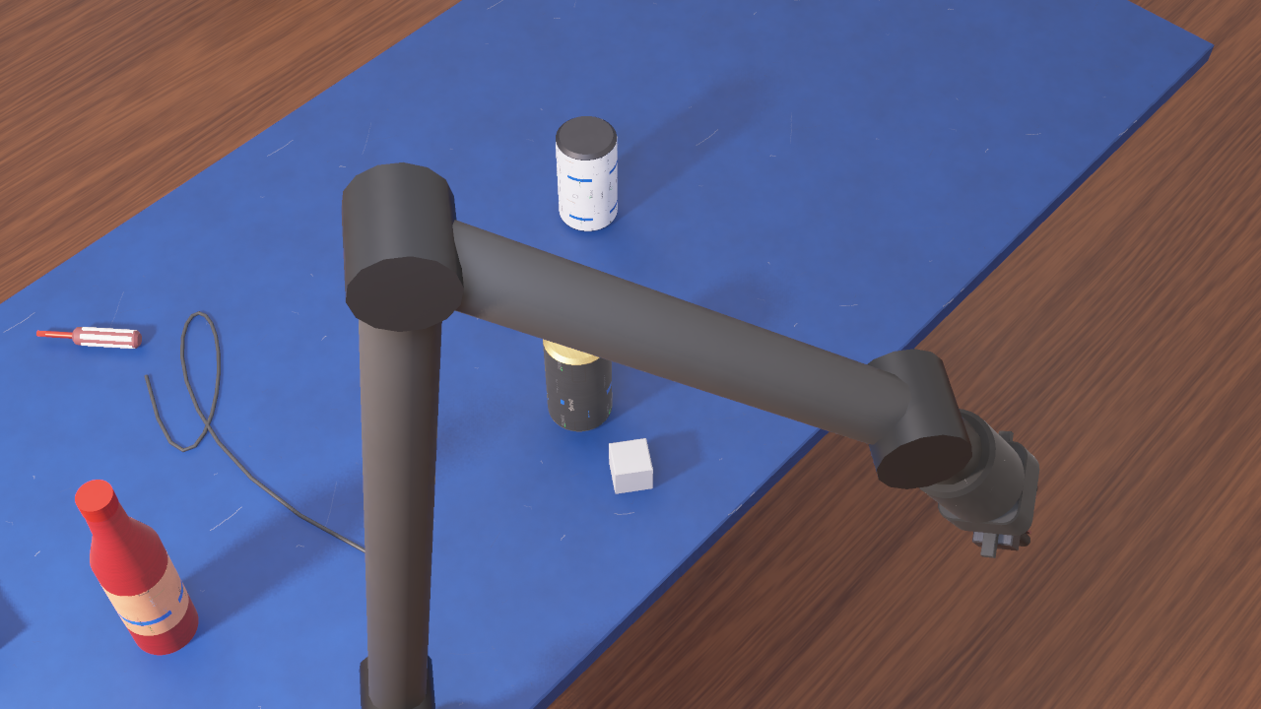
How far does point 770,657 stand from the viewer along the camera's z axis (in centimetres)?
209.1

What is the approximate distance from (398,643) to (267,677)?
334 mm

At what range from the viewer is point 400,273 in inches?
28.64

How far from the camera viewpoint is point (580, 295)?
0.78 m

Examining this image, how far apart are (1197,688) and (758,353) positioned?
150.0cm

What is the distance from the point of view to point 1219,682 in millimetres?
2069

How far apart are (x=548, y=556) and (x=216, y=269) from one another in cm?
52.0

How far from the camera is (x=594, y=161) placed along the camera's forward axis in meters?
1.57

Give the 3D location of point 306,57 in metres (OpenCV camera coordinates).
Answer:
(-0.620, -0.569, 2.832)

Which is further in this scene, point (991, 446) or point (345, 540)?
point (345, 540)

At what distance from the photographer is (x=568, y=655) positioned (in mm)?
1355

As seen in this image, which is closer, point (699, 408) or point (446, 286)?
point (446, 286)

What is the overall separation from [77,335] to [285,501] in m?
0.31

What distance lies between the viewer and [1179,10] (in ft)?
9.58

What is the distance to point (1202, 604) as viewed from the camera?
214.2 cm

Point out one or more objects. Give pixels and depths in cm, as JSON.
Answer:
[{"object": "can", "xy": [576, 387], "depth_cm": 143.5}, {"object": "bottle", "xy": [136, 573], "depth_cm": 124.3}]

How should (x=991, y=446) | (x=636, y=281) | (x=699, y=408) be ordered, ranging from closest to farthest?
(x=991, y=446) < (x=699, y=408) < (x=636, y=281)

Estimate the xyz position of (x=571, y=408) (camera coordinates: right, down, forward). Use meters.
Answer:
(-0.058, 0.053, 1.465)
